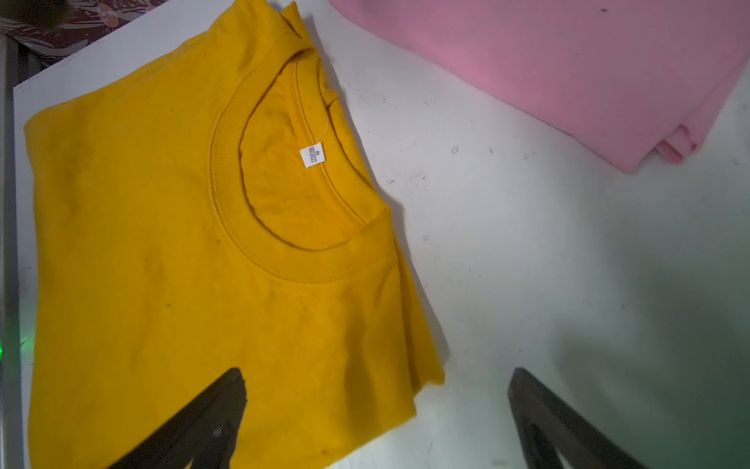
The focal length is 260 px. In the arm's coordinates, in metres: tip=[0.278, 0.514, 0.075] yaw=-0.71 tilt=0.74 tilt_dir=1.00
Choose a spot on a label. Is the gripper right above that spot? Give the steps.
Label: at (313, 155)
Spot straight below the gripper: (386, 361)
Gap right in the image ≈ -0.050 m
Gap up in the image ≈ 0.118 m
Image right, in the arm's axes = (cos(yaw), sin(yaw)) = (cos(-0.71), sin(-0.71)) = (0.758, -0.652)
Image up, in the arm's axes = (-sin(yaw), cos(yaw)) = (0.652, 0.758)
Move = gap right × image right + gap up × image up = -0.050 × (0.758, -0.652) + 0.118 × (0.652, 0.758) = (0.039, 0.122) m
Target = tip + move = (0.278, 0.514) + (0.039, 0.122) = (0.317, 0.636) m
Length of the move = √(0.039² + 0.122²) = 0.128 m
Lined up (within 0.02 m)? 0.128 ≥ 0.02, so no
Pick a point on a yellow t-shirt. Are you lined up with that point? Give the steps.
Yellow t-shirt: at (220, 256)
Spot straight below the gripper: (386, 361)
Gap right in the image ≈ -0.109 m
Gap up in the image ≈ 0.054 m
Image right, in the arm's axes = (cos(yaw), sin(yaw)) = (cos(-0.71), sin(-0.71)) = (0.758, -0.652)
Image up, in the arm's axes = (-sin(yaw), cos(yaw)) = (0.652, 0.758)
Move = gap right × image right + gap up × image up = -0.109 × (0.758, -0.652) + 0.054 × (0.652, 0.758) = (-0.047, 0.112) m
Target = tip + move = (0.278, 0.514) + (-0.047, 0.112) = (0.231, 0.626) m
Length of the move = √((-0.047)² + 0.112²) = 0.121 m
Lined up (within 0.02 m)? 0.121 ≥ 0.02, so no
